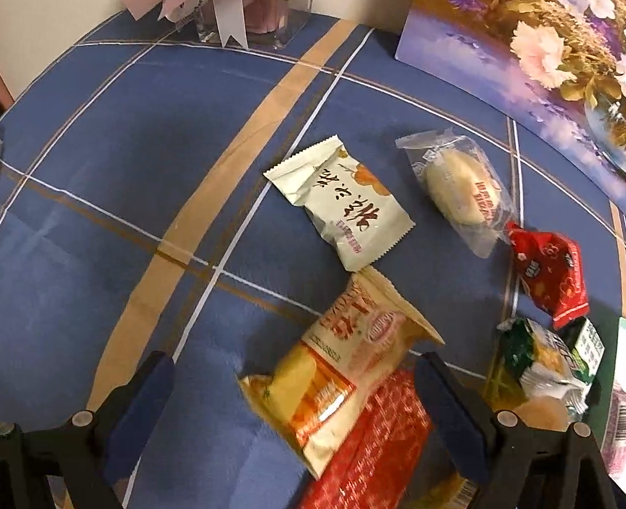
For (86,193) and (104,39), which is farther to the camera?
(104,39)

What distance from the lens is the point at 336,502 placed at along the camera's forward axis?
126 millimetres

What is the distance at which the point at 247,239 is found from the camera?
19.0 cm

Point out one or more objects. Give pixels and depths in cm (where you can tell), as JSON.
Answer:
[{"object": "orange-and-cream chip bag", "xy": [338, 370], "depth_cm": 12.7}, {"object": "clear-wrapped bun", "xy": [463, 191]}, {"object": "long red pack", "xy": [369, 465], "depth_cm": 13.7}, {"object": "cream sachet", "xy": [343, 206], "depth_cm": 18.5}]

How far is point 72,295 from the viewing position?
0.161m

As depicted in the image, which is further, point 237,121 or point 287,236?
point 237,121

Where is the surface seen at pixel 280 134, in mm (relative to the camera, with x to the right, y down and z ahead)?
(-24, -95, 227)

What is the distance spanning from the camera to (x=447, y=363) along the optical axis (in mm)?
173

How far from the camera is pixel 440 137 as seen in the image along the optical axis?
185mm

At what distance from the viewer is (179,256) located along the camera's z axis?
0.181 meters

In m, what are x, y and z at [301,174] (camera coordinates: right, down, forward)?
(-0.007, -0.053, 0.196)

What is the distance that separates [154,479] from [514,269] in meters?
0.290

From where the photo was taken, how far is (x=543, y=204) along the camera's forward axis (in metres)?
0.237

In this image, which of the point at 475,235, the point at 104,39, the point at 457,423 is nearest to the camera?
the point at 457,423

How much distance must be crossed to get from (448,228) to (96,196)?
269 millimetres

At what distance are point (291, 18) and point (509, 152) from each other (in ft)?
0.923

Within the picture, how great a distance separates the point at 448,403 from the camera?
81mm

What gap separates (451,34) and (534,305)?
0.281m
